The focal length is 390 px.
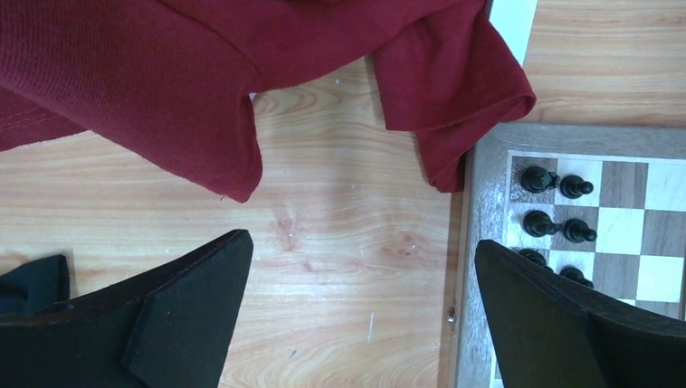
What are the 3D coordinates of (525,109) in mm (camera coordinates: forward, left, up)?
(241, -116, 53)

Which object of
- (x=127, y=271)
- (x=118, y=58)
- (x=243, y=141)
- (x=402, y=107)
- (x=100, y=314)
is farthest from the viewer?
(x=127, y=271)

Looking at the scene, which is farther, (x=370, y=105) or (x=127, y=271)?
(x=127, y=271)

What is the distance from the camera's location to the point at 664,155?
0.24 meters

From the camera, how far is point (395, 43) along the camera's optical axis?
25.8 centimetres

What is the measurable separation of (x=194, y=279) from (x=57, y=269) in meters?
0.27

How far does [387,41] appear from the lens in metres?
0.26

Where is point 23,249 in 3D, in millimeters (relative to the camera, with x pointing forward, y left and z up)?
(319, 252, -44)

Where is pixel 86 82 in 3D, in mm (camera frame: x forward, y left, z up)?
(90, 57, 25)

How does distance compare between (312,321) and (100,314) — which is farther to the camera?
(312,321)

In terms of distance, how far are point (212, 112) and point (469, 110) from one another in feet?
0.54

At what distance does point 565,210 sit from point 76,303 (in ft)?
0.87

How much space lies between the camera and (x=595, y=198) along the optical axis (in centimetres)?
24.9

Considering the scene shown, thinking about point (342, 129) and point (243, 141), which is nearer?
point (243, 141)

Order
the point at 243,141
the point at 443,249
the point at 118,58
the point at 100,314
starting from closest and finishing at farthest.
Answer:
the point at 100,314 → the point at 118,58 → the point at 243,141 → the point at 443,249

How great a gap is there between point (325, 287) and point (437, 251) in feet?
0.29

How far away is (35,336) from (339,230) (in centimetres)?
24.3

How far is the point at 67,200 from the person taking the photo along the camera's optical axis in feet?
1.03

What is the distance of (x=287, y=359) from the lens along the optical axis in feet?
0.99

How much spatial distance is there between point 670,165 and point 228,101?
0.28 m

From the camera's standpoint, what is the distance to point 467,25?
0.25 m

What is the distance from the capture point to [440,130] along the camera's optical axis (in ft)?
0.83

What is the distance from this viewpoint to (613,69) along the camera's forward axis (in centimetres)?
27.0
